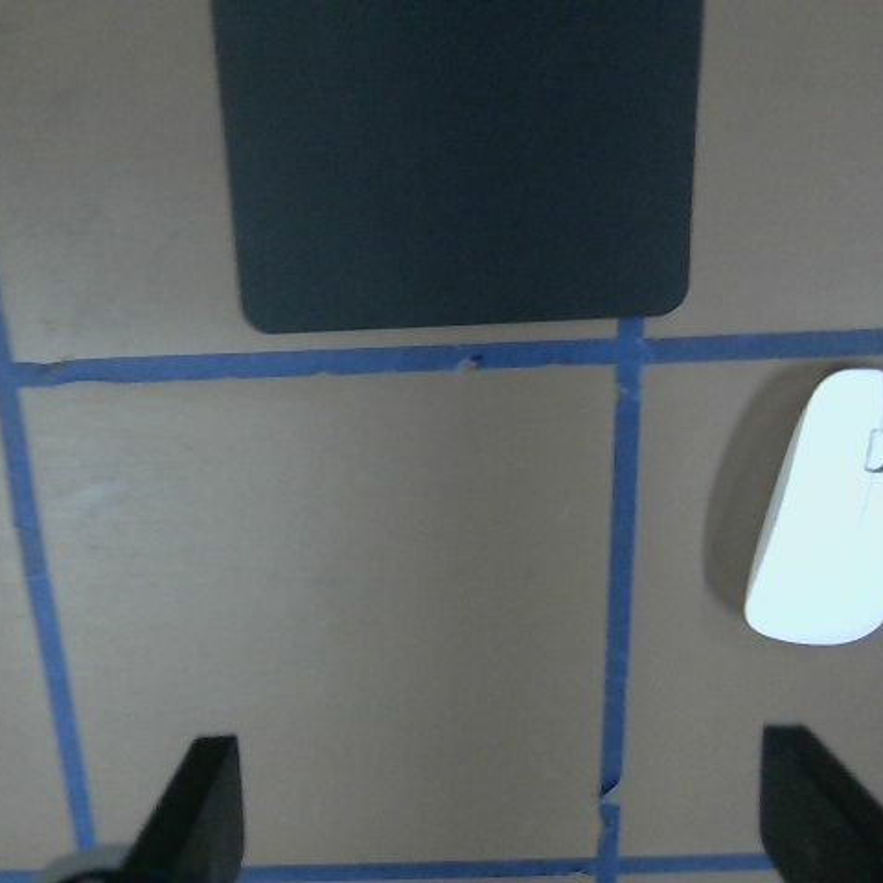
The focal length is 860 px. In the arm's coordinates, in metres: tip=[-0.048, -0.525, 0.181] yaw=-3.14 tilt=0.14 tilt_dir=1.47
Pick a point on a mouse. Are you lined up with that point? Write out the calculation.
Mouse: at (852, 514)
Going straight down, the gripper lands at: (469, 475)
Gap right in the image ≈ 0.140 m
Gap up in the image ≈ -0.010 m
Image right, in the arm's axes = (cos(yaw), sin(yaw)) = (cos(-3.14), sin(-3.14)) = (-1.000, -0.002)
Image up, in the arm's axes = (-sin(yaw), cos(yaw)) = (0.002, -1.000)
Move = gap right × image right + gap up × image up = 0.140 × (-1.000, -0.002) + (-0.010) × (0.002, -1.000) = (-0.140, 0.010) m
Goal = tip + move = (-0.048, -0.525) + (-0.140, 0.010) = (-0.188, -0.515) m
Distance to move = √((-0.140)² + 0.010²) = 0.140 m
Lined up (within 0.02 m)? 0.140 ≥ 0.02, so no
